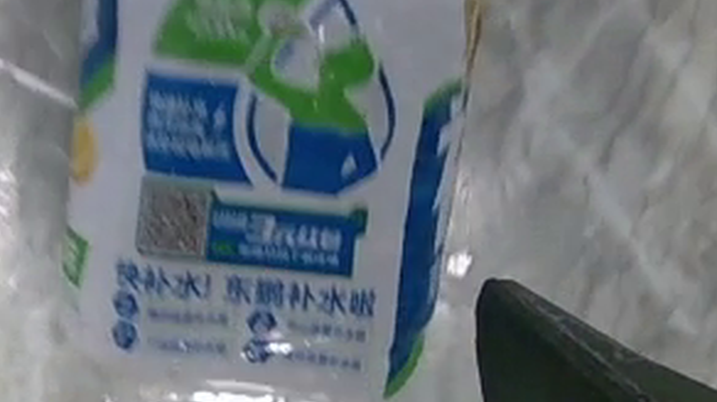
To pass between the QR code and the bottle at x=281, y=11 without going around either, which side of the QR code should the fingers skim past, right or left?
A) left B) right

B

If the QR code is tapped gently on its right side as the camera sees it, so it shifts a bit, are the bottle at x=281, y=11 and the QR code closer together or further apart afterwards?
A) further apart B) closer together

A

